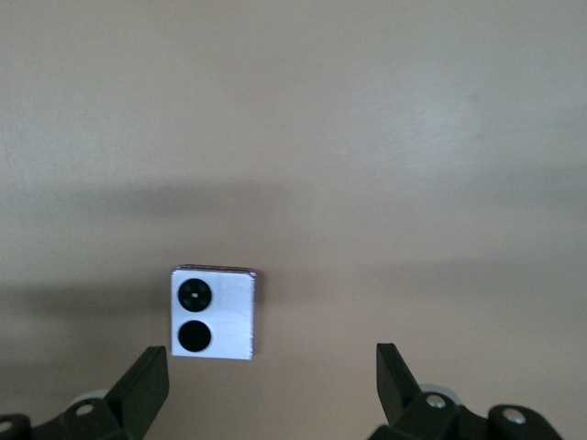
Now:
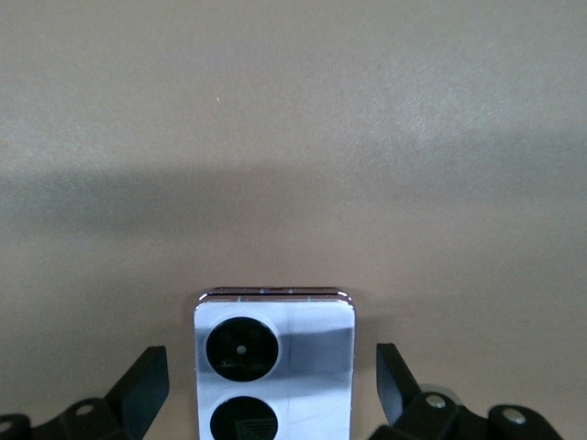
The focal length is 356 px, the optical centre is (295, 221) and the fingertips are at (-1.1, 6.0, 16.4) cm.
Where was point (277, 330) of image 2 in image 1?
[212, 286]
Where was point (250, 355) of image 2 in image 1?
[199, 298]
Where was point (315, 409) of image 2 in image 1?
[232, 330]
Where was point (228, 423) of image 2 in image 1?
[187, 334]
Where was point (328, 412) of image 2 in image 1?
[238, 332]
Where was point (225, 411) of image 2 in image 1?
[185, 327]
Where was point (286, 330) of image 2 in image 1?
[217, 287]
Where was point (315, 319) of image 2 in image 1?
[232, 282]
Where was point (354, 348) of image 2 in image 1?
[253, 299]
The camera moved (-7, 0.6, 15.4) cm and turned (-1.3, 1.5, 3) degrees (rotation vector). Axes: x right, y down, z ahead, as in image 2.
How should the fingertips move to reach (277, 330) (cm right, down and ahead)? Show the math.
In image 1: (212, 286)
Lens distortion: small
Corrected for the turn = (212, 286) rotated by (1.3, -1.5, -3) degrees = (206, 283)
Parallax in x = 206 − 277 = -71 px
Pixels from centre = 206 − 295 = -89 px
Depth = (focal length × move right − pixels from centre × move ahead) / parallax = (356 × (-7) − (-89) × 15.4) / (-71) = (-2492 − (-1370.6)) / (-71) = -1121.4 / (-71) = 15.8 cm
Right of the camera = (x − centre x) × depth / focal length = (277 − 295) × 15.8 / 356 = -0.8 cm
Down from the camera = (y − centre y) × depth / focal length = (330 − 221) × 15.8 / 356 = 4.8 cm
Offset = (right, down, depth) − fingertips = (-0.8, 4.8, 15.8) − (-1.1, 6.0, 16.4) = (0.3, -1.2, -0.6) cm
Between the fingers? maybe
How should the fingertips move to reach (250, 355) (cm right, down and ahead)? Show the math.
In image 1: (199, 298)
Lens distortion: small
Corrected for the turn = (199, 298) rotated by (1.3, -1.5, -3) degrees = (193, 295)
Parallax in y = 295 − 355 = -60 px
Pixels from centre = 295 − 221 = 74 px
Depth = (focal length × move down − pixels from centre × move ahead) / parallax = (356 × 0.6 − 74 × 15.4) / (-60) = (213.6 − 1139.6) / (-60) = -926 / (-60) = 15.4 cm
Right of the camera = (x − centre x) × depth / focal length = (250 − 295) × 15.4 / 356 = -1.9 cm
Down from the camera = (y − centre y) × depth / focal length = (355 − 221) × 15.4 / 356 = 5.8 cm
Offset = (right, down, depth) − fingertips = (-1.9, 5.8, 15.4) − (-1.1, 6.0, 16.4) = (-0.8, -0.2, -1.0) cm
Between the fingers? yes
